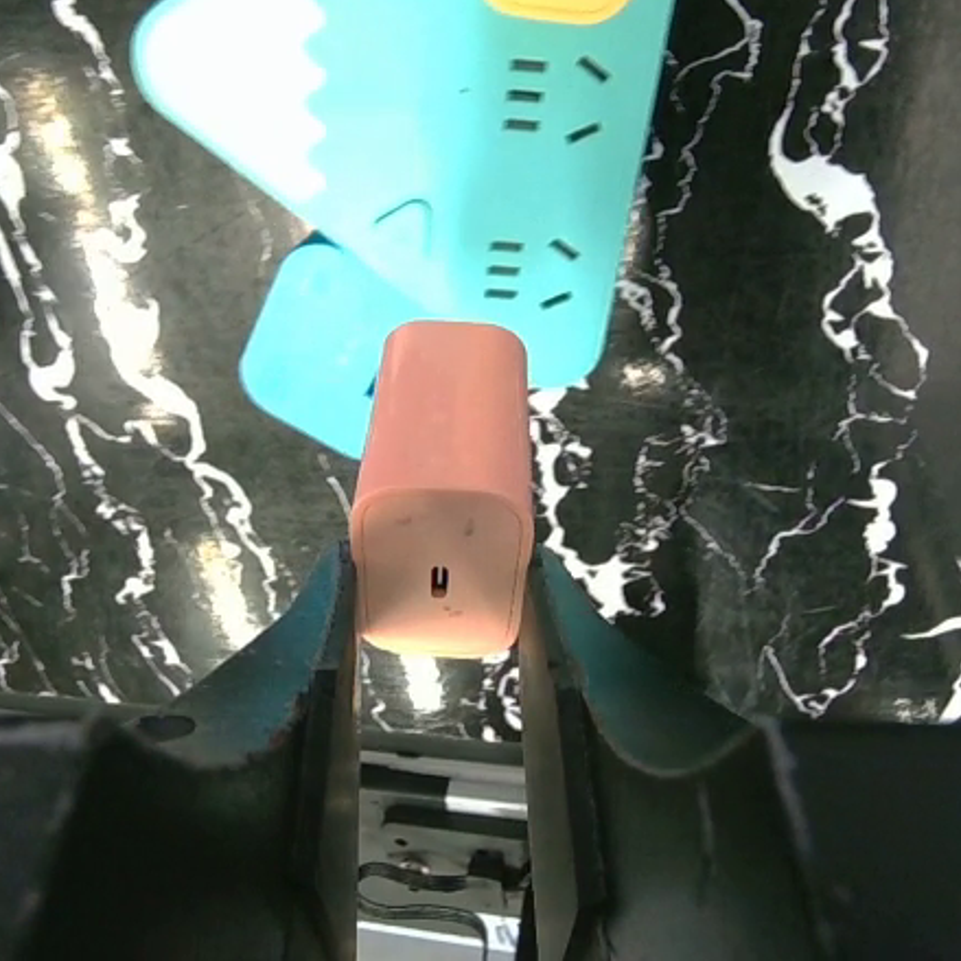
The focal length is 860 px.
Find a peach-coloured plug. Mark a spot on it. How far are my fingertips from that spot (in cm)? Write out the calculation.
Where the fingertips would meet: pixel (447, 557), depth: about 14.9 cm
Peach-coloured plug: pixel (441, 513), depth: about 12.5 cm
Forward = object depth - fingertip depth = 12.5 - 14.9 = -2.4 cm
Right of the fingertips: about -0.1 cm
Down from the fingertips: about -0.9 cm
Straight-line distance = sqrt(forward^2 + right^2 + down^2) = sqrt((-2.4)^2 + (-0.1)^2 + (-0.9)^2) = 2.6 cm
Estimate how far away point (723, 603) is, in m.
0.30
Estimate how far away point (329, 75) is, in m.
0.19
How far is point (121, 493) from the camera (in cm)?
33.7
